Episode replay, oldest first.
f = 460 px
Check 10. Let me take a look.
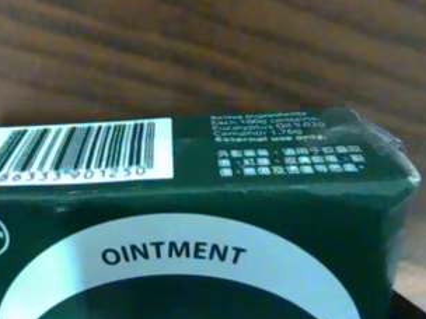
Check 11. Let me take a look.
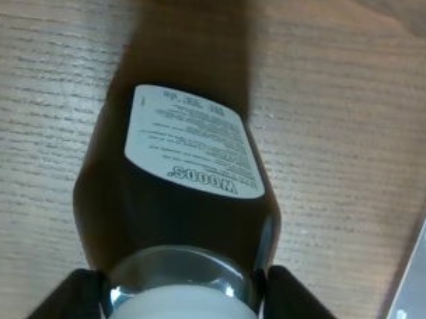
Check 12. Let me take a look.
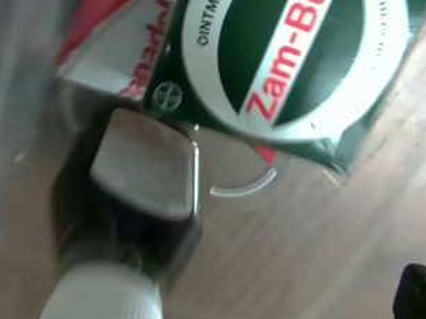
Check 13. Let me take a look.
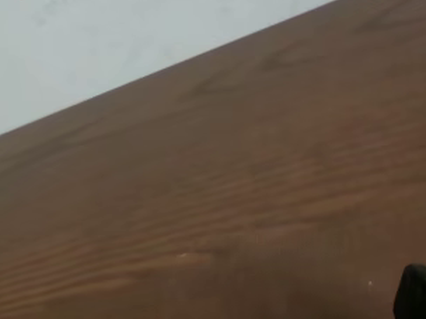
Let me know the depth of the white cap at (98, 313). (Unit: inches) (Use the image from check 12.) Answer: Estimated at 4.0 inches.
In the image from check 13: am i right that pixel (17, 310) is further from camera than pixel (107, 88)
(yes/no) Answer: No.
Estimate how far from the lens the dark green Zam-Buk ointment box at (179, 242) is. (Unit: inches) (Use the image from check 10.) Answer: Estimated at 2.4 inches.
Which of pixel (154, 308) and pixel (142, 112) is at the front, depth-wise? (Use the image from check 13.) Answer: Pixel (154, 308) is the nearer one.
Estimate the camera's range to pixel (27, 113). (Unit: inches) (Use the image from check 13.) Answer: The depth is 25.8 inches.
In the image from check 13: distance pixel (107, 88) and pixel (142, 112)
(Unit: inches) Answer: I get 4.9 inches.
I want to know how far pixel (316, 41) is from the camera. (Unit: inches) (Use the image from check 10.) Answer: Somewhere near 3.0 inches.
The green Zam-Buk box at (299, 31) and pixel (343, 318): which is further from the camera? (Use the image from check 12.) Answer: Pixel (343, 318), it's more distant.
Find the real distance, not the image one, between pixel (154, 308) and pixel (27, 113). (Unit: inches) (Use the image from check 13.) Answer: Somewhere around 17.8 inches.
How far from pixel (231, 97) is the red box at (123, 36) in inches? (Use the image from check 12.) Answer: Straight line: 1.7 inches.
